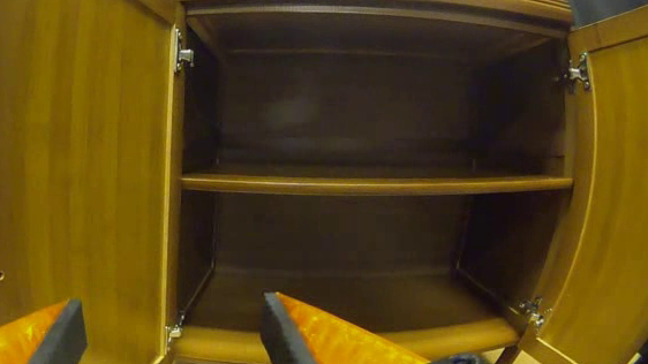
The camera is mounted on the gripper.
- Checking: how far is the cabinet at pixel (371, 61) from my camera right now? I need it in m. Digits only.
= 0.718
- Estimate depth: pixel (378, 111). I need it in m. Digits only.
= 0.750
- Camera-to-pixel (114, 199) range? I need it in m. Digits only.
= 0.259
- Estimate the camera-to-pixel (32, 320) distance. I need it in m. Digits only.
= 0.095
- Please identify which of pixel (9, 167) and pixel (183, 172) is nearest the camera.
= pixel (9, 167)
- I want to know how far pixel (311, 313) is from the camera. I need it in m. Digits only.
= 0.136
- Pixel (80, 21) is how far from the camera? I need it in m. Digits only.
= 0.177
